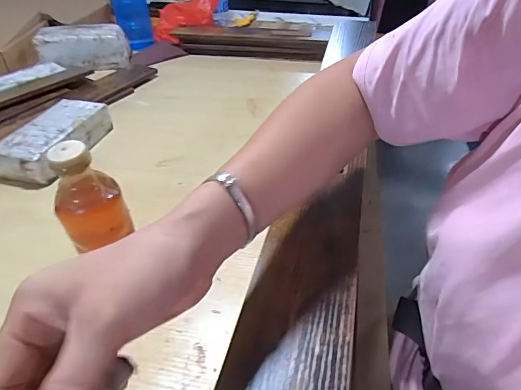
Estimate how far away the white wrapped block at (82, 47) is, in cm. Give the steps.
Endpoints: (35, 49), (129, 45)
Physical size: about 25.8 cm
Size in the image = sqrt((129 - 35)^2 + (49 - 45)^2) = 94 px
Focal length: about 380 px
Depth = focal length * physical size / size in the image = 380 * 25.8 / 94 = 104.3 cm
